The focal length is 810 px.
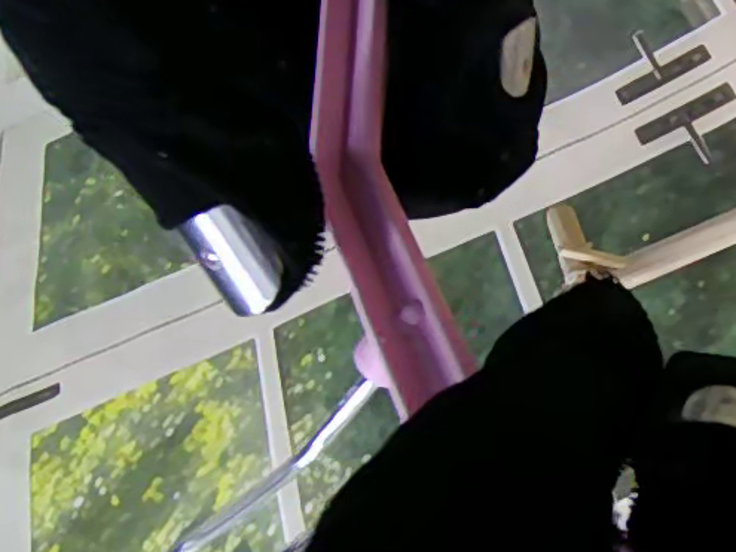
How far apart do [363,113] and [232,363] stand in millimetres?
461

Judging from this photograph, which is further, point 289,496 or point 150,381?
point 150,381

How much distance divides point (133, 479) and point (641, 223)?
0.37 meters

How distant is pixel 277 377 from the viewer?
0.58 meters

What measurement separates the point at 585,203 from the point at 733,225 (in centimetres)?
17.9

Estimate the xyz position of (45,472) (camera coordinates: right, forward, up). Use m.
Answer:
(-0.205, 0.616, -0.132)

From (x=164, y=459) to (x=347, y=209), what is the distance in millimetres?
469

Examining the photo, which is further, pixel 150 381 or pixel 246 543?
pixel 150 381

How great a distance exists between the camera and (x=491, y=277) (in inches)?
21.29

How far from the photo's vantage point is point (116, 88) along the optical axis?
15.8cm

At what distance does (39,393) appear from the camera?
65.8 centimetres

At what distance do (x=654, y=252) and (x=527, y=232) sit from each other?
0.573ft

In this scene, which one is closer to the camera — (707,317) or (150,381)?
(707,317)

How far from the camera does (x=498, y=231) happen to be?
1.831 feet

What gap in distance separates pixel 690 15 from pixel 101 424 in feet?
1.66

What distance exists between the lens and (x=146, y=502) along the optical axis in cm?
56.8

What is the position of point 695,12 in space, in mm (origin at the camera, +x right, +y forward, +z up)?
(237, 572, 197)

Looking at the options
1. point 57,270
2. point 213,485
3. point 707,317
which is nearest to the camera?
point 707,317

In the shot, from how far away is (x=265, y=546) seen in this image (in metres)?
0.51

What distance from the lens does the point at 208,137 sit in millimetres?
159

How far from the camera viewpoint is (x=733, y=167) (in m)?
0.50

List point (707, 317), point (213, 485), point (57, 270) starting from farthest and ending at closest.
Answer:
point (57, 270) → point (213, 485) → point (707, 317)

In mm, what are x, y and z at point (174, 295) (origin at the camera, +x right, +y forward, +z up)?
(-132, 654, -15)
